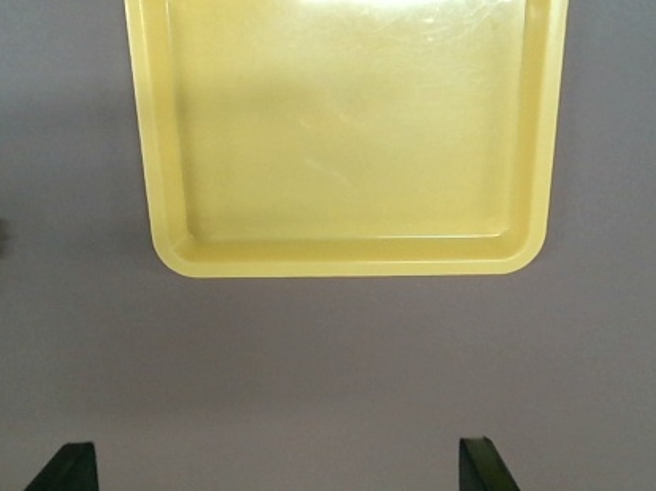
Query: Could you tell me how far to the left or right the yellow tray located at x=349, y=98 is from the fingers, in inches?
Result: Best guess: 1.5 inches to the right.
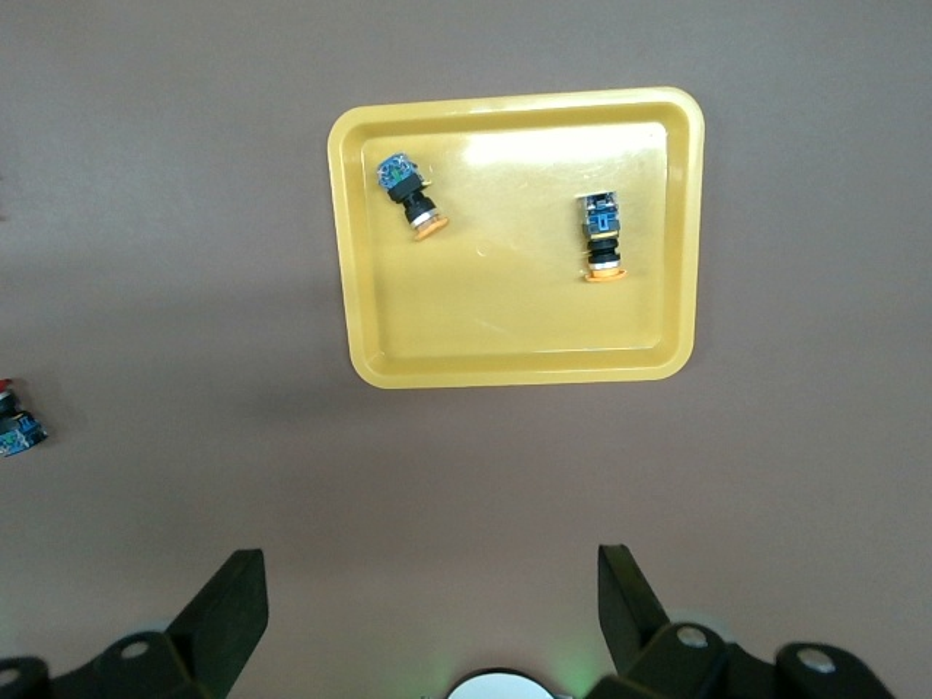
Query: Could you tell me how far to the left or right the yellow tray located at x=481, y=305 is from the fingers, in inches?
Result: Best guess: 1.0 inches to the right.
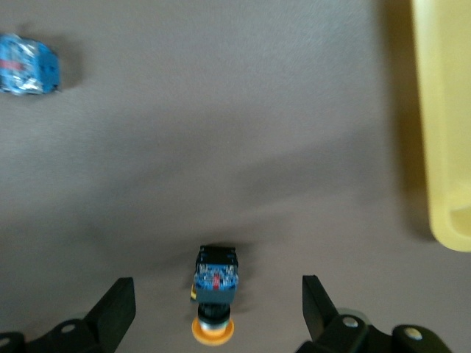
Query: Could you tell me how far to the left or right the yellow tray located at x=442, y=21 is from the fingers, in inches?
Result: Best guess: 6.3 inches to the right.
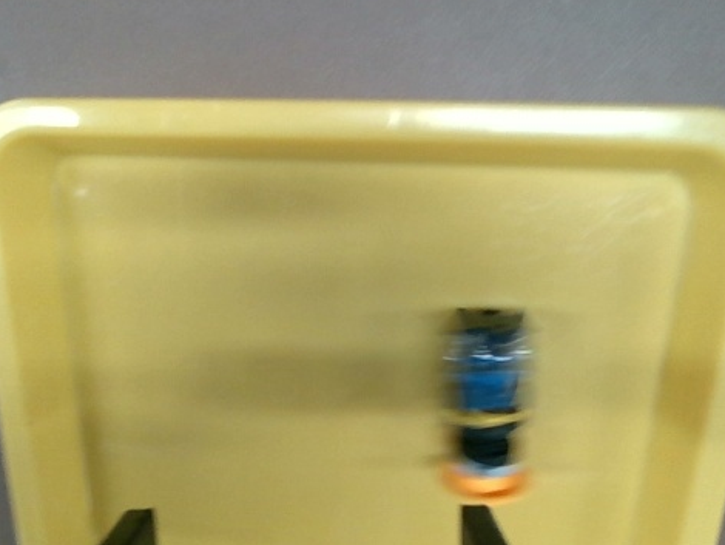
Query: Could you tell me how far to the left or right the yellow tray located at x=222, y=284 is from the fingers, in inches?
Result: Best guess: 1.8 inches to the left.
